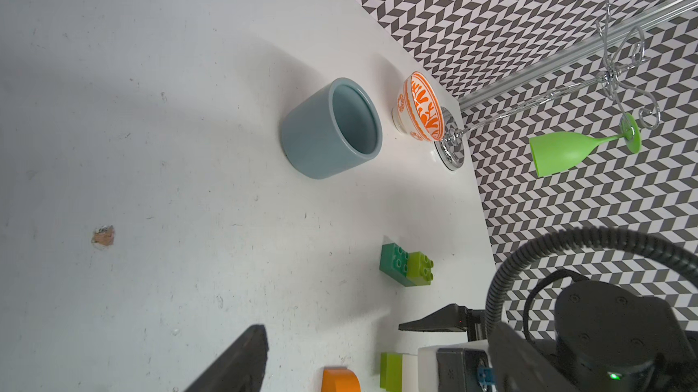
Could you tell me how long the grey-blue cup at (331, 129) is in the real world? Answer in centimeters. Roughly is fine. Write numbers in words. Ten centimetres
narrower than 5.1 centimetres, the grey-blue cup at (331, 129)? No
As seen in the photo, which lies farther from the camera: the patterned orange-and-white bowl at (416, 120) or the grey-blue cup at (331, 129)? The patterned orange-and-white bowl
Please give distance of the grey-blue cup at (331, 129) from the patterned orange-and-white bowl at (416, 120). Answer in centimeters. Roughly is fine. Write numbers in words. Twenty-three centimetres
